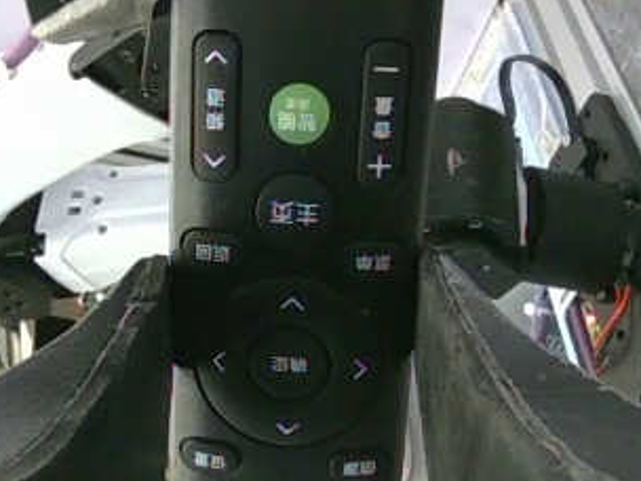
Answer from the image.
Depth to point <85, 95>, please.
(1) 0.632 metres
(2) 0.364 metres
(2)
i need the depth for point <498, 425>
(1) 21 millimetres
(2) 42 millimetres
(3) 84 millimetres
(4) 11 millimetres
(3)
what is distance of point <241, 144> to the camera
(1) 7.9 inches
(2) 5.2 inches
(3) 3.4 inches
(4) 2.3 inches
(2)
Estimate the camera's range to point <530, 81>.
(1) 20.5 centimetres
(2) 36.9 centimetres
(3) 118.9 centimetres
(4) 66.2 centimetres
(4)
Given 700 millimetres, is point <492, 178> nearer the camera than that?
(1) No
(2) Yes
(2)
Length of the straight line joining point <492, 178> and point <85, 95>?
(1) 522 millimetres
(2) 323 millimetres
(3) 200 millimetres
(3)
